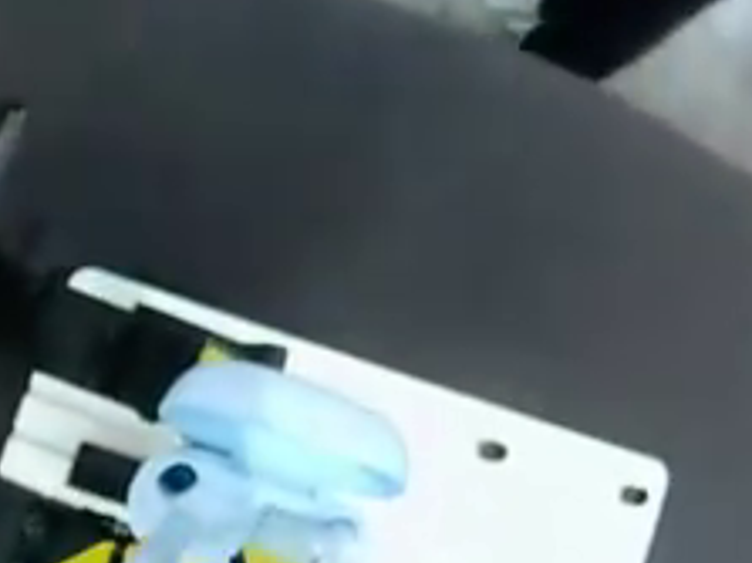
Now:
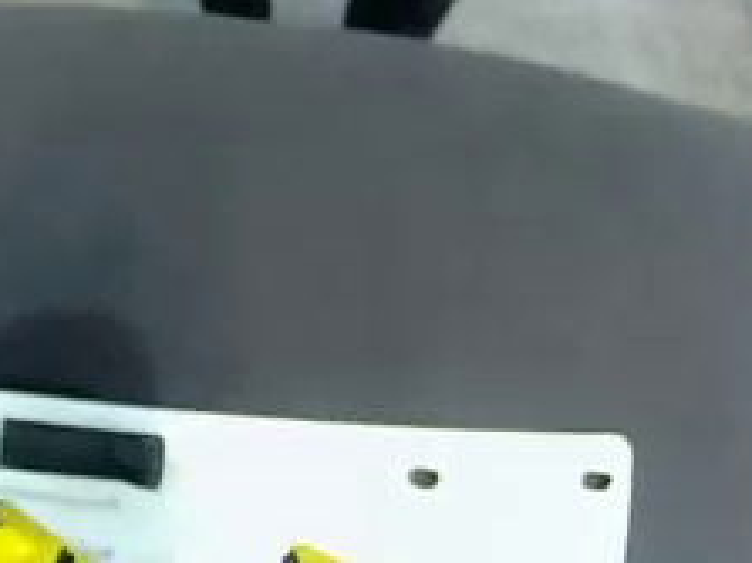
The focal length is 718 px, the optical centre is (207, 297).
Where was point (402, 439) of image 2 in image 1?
[480, 413]
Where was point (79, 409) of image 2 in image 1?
[202, 313]
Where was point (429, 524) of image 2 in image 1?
[488, 493]
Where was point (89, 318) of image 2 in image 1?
[224, 236]
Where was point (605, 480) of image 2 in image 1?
[642, 497]
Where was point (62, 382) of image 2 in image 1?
[190, 286]
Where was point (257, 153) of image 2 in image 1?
[405, 129]
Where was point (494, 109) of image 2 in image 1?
[614, 147]
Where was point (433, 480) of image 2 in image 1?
[500, 454]
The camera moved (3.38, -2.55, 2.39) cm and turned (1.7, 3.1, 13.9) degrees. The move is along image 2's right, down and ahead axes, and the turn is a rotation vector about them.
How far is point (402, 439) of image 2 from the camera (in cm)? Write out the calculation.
Same point in image 1: (480, 413)
Lens distortion: too large to triangulate
Depth ≈ 27.2 cm
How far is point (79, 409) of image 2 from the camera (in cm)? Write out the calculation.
Same point in image 1: (202, 313)
Lens distortion: small
With the camera's turn undone = (202, 313) rotated by (-1.7, -3.1, -13.9) degrees = (170, 340)
Disparity in x = 170 − 79 = 91 px
Pixels from centre = 170 − 207 = -37 px
Depth = (focal length × move right − pixels from centre × move ahead) ÷ disparity = (718 × 3.38 − (-37) × 2.39) ÷ 91 = (2426.84 − (-88.43)) ÷ 91 = 2515.27 ÷ 91 = 27.6 cm
